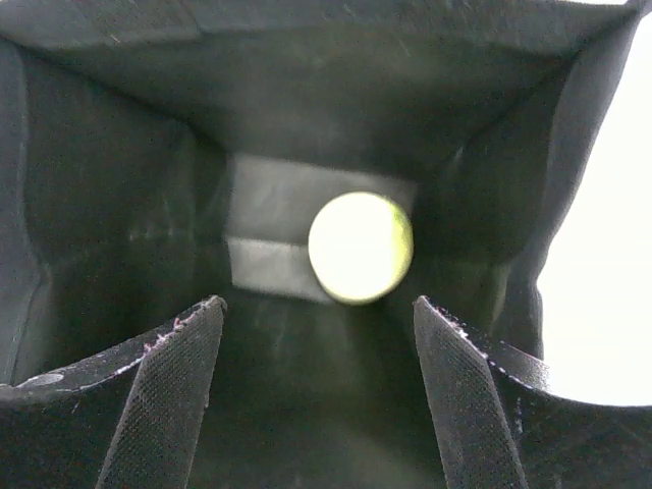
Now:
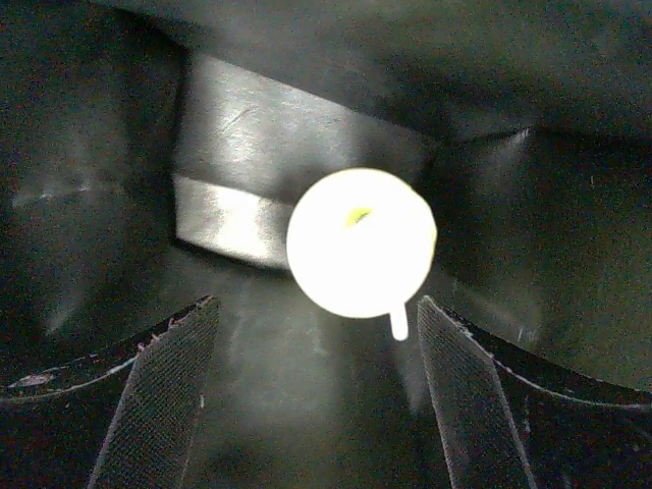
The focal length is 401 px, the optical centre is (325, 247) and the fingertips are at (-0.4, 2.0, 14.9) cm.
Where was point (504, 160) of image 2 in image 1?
[451, 173]
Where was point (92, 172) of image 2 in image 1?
[174, 221]
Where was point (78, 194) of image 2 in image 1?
[167, 234]
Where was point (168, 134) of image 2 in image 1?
[222, 209]
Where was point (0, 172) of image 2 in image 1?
[122, 218]
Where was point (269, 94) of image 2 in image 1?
[290, 173]
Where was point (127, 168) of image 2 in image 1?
[196, 223]
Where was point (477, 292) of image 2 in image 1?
[455, 259]
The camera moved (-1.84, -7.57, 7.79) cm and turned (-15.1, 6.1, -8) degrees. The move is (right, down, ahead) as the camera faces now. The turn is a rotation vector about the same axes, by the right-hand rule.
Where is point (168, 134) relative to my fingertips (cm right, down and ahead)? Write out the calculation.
Same point in image 1: (222, 209)
Lens distortion: small
Without the rotation = (222, 209) rotated by (15.1, -6.1, 8) degrees = (181, 75)
Parallax in y = 75 - 134 = -59 px
Pixels from centre = 75 - 247 = -172 px
Depth = (focal length * move down - pixels from centre * move ahead) / parallax = (401 * (-7.57) - (-172) * 7.79) / (-59) = (-3035.57 - (-1339.88)) / (-59) = -1695.69 / (-59) = 28.7 cm
Right of the camera = (x - centre x) * depth / focal length = (168 - 325) * 28.7 / 401 = -11.2 cm
Down from the camera = (y - centre y) * depth / focal length = (134 - 247) * 28.7 / 401 = -8.1 cm
From the fingertips = (right, down, depth) - fingertips = (-11.2, -8.1, 28.7) - (-0.4, 2.0, 14.9) = (-10.8, -10.1, 13.8) cm
Would closing now pinch that exact spot? no
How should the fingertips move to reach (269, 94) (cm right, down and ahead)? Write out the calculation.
Same point in image 1: (290, 173)
Lens distortion: small
Without the rotation = (290, 173) rotated by (15.1, -6.1, 8) degrees = (261, 45)
Parallax in y = 45 - 94 = -49 px
Pixels from centre = 45 - 247 = -202 px
Depth = (focal length * move down - pixels from centre * move ahead) / parallax = (401 * (-7.57) - (-202) * 7.79) / (-49) = (-3035.57 - (-1573.58)) / (-49) = -1461.99 / (-49) = 29.8 cm
Right of the camera: about -4.3 cm
Down from the camera: about -11.5 cm
From the fingertips = (right, down, depth) - fingertips = (-4.3, -11.5, 29.8) - (-0.4, 2.0, 14.9) = (-3.9, -13.5, 14.9) cm
Would closing now pinch that exact spot? no
